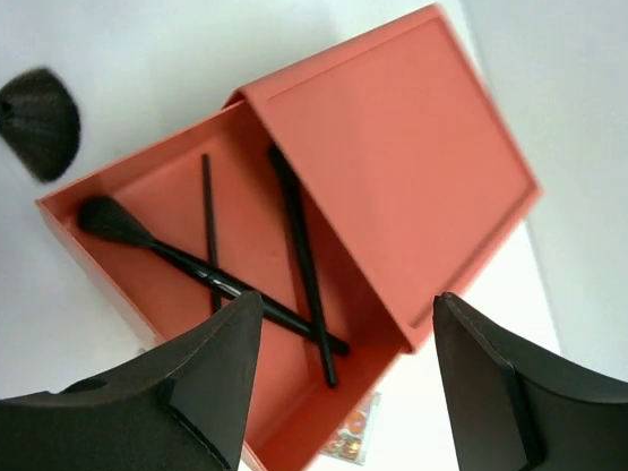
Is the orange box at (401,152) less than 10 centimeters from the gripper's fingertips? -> No.
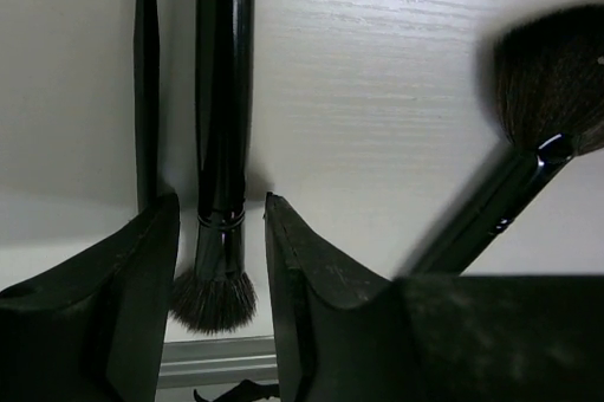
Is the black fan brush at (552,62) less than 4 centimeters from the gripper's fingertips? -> No.
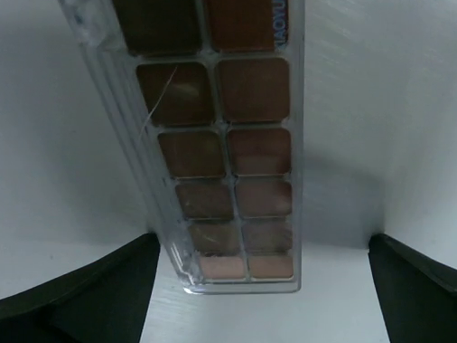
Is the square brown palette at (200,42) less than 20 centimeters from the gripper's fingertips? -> Yes.
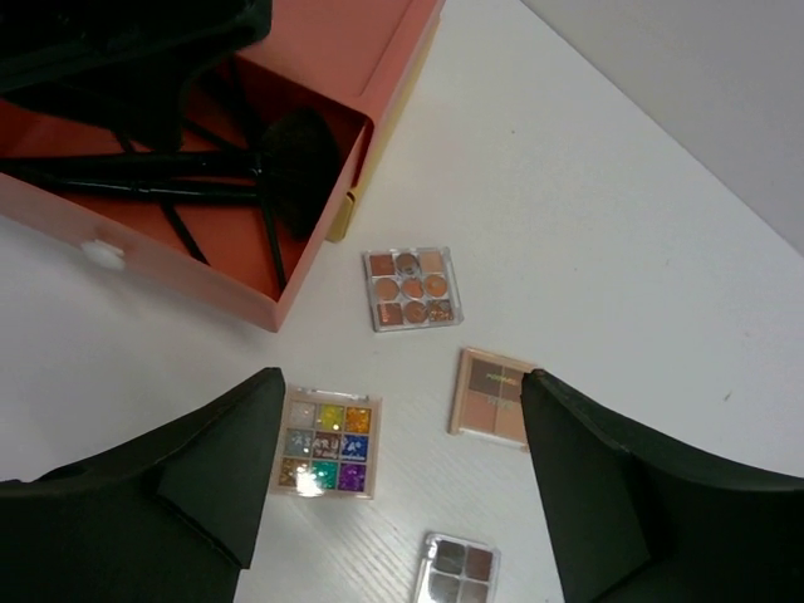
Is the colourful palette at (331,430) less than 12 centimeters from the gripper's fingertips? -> No.
